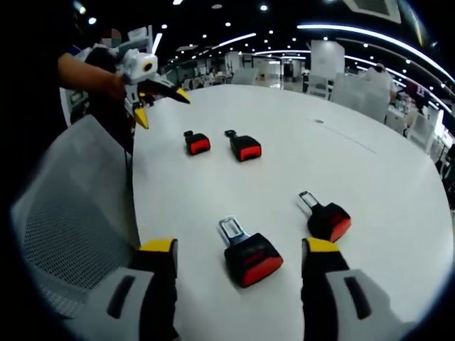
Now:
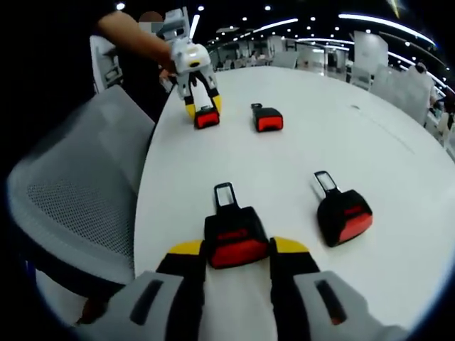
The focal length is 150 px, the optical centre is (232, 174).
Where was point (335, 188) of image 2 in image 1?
[317, 204]
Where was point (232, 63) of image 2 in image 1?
[191, 82]
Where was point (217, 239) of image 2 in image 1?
[244, 264]
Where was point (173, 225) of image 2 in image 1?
[188, 263]
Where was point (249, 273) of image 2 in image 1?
[270, 284]
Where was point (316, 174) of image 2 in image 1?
[300, 195]
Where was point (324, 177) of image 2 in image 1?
[307, 196]
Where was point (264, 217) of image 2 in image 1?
[267, 238]
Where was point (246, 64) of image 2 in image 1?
[204, 82]
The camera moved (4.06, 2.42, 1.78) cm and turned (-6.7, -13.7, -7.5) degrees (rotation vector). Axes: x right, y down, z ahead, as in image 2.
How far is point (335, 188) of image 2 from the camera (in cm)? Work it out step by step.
Same point in image 1: (317, 204)
Lens distortion: too large to triangulate
Estimated depth: about 13.8 cm
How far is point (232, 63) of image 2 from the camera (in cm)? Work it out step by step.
Same point in image 1: (191, 82)
Lens distortion: too large to triangulate
Estimated depth: about 459.2 cm
